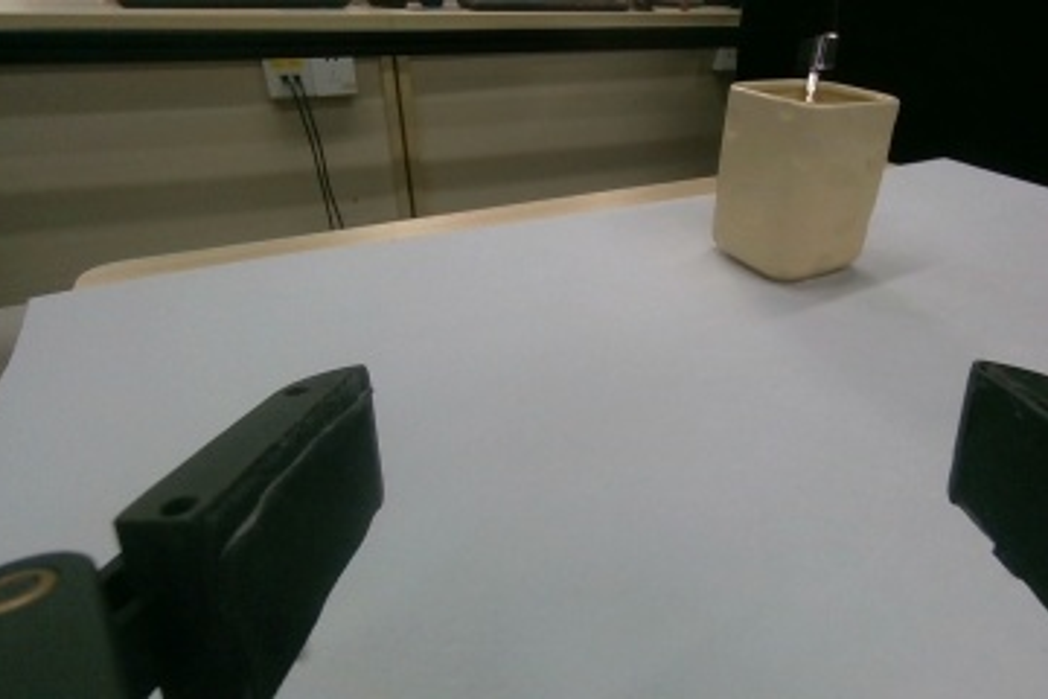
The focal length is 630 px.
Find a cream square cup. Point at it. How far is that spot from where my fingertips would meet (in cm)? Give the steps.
Where the fingertips would meet: pixel (657, 392), depth ≈ 11.4 cm
Cream square cup: pixel (804, 149), depth ≈ 35.2 cm
Forward = object depth - fingertip depth = 35.2 - 11.4 = 23.8 cm
Right of the fingertips ≈ 10.3 cm
Down from the fingertips ≈ -11.9 cm
Total distance = sqrt(forward^2 + right^2 + down^2) = sqrt(23.8^2 + 10.3^2 + (-11.9)^2) = 28.5 cm
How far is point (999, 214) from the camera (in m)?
0.53
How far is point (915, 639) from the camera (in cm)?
19.0
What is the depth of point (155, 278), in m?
0.38
